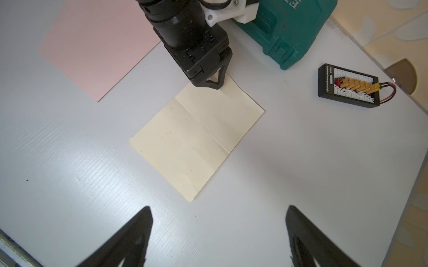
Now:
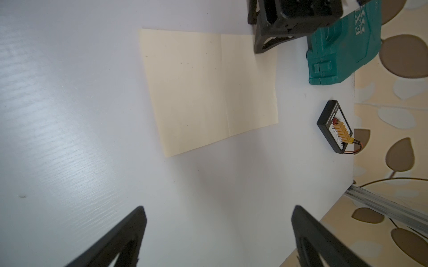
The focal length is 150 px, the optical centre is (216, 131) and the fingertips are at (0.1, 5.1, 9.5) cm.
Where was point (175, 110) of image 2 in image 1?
[174, 163]
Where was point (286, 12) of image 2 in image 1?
[187, 67]
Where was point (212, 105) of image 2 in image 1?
[198, 143]
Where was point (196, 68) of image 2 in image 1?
[172, 128]
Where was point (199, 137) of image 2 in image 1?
[202, 171]
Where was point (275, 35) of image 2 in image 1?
[205, 78]
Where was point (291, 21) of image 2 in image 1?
[194, 68]
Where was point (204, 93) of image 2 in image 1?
[188, 139]
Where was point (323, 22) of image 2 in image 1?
[217, 49]
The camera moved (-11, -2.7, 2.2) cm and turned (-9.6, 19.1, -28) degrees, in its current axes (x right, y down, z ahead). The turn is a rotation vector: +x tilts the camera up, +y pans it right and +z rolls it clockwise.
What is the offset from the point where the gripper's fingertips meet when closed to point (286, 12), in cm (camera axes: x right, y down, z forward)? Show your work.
In image 1: (187, 67)
Lens distortion: small
With the camera's turn undone = (187, 67) rotated by (9.6, -19.1, 28) degrees = (175, 6)
Parallax in x = 175 - 286 = -111 px
Pixels from centre = 175 - 216 = -41 px
Depth = (focal length × move right - pixels from centre × move ahead) / parallax = (150 × (-11) - (-41) × 2.2) / (-111) = (-1650 - (-90.2)) / (-111) = -1559.8 / (-111) = 14.1 cm
Right of the camera ≈ 6.6 cm
Down from the camera ≈ -10.5 cm
From the fingertips = (right, down, depth) - fingertips = (6.6, -10.5, 14.1) - (0.1, 5.1, 9.5) = (6.5, -15.6, 4.6) cm
Between the fingers? no
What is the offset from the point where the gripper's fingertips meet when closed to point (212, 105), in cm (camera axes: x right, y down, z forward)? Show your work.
In image 1: (198, 143)
Lens distortion: small
With the camera's turn undone = (198, 143) rotated by (9.6, -19.1, 28) degrees = (147, 94)
Parallax in x = 147 - 212 = -65 px
Pixels from centre = 147 - 216 = -69 px
Depth = (focal length × move right - pixels from centre × move ahead) / parallax = (150 × (-11) - (-69) × 2.2) / (-65) = (-1650 - (-151.8)) / (-65) = -1498.2 / (-65) = 23.0 cm
Right of the camera ≈ -0.6 cm
Down from the camera ≈ -3.8 cm
From the fingertips = (right, down, depth) - fingertips = (-0.6, -3.8, 23.0) - (0.1, 5.1, 9.5) = (-0.7, -8.9, 13.5) cm
Between the fingers? no
